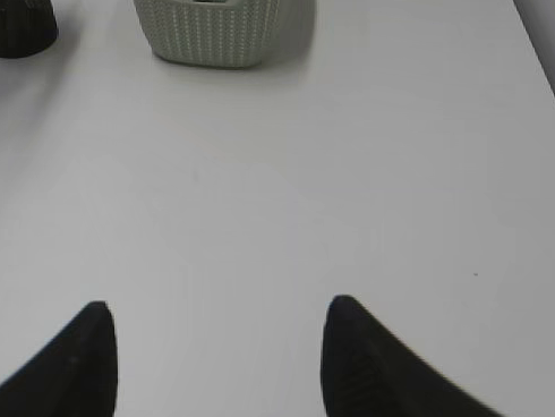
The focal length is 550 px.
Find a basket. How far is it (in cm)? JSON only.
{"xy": [233, 32], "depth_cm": 49.2}
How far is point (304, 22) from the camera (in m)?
0.580
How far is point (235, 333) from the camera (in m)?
0.356
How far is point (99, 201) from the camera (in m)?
0.427
